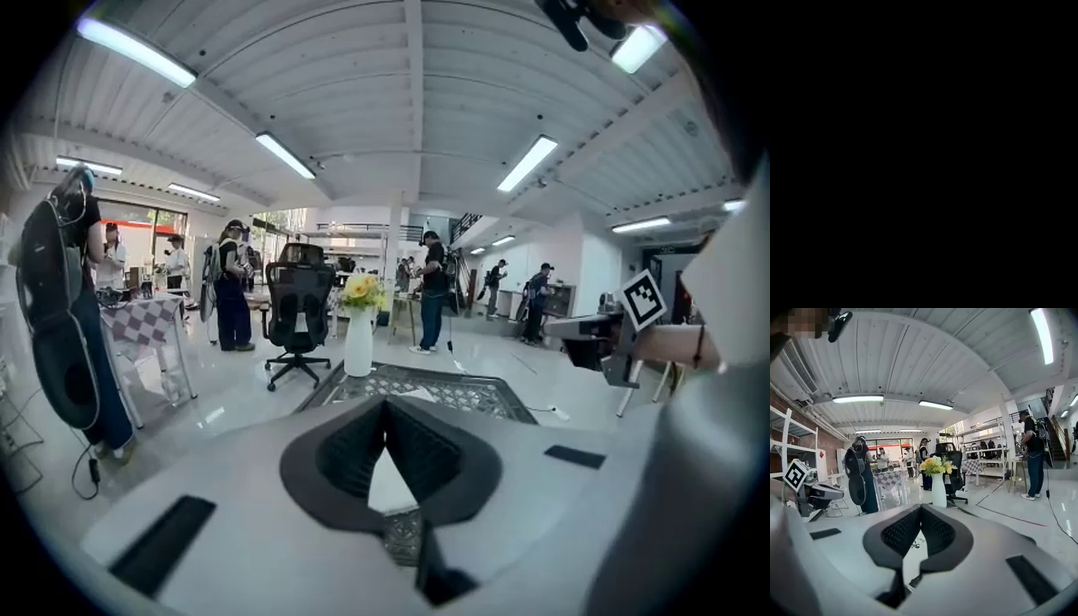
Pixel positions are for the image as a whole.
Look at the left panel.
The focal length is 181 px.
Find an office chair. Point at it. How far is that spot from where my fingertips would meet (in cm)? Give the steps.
Where the fingertips would meet: at (395, 390), depth ~ 11.0 cm
Office chair: at (298, 308), depth ~ 131.5 cm
Forward = object depth - fingertip depth = 131.5 - 11.0 = 120.5 cm
Right of the fingertips ~ -66.2 cm
Down from the fingertips ~ -3.8 cm
Straight-line distance = sqrt(forward**2 + right**2 + down**2) = sqrt(120.5**2 + (-66.2)**2 + (-3.8)**2) = 137.5 cm
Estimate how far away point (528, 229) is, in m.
3.93
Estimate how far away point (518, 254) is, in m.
4.50
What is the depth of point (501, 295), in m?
4.78
